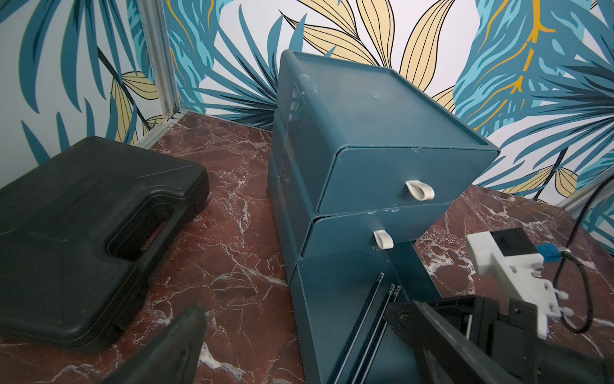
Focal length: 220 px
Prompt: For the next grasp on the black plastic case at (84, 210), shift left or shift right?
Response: Left

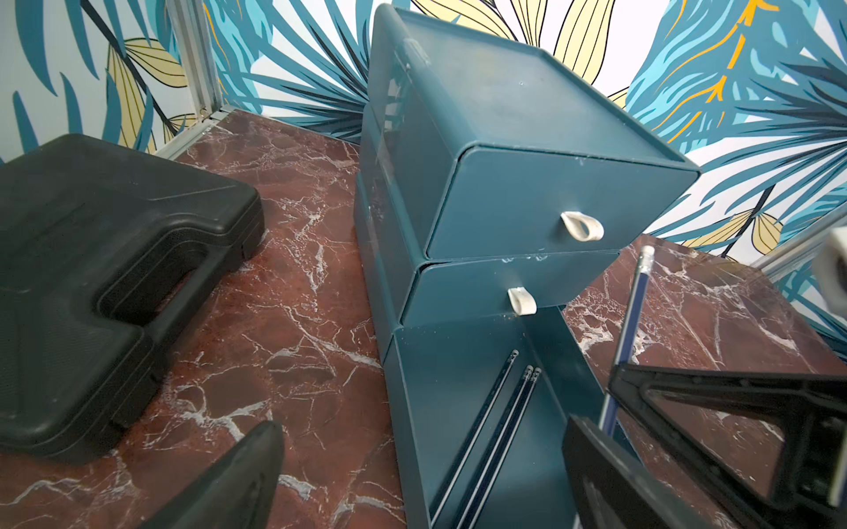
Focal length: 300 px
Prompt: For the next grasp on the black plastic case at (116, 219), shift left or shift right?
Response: Left

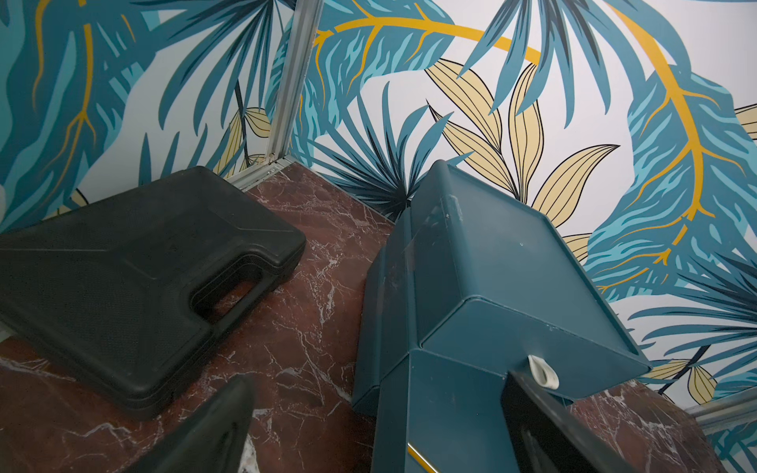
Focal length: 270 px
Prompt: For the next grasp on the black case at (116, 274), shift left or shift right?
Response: Left

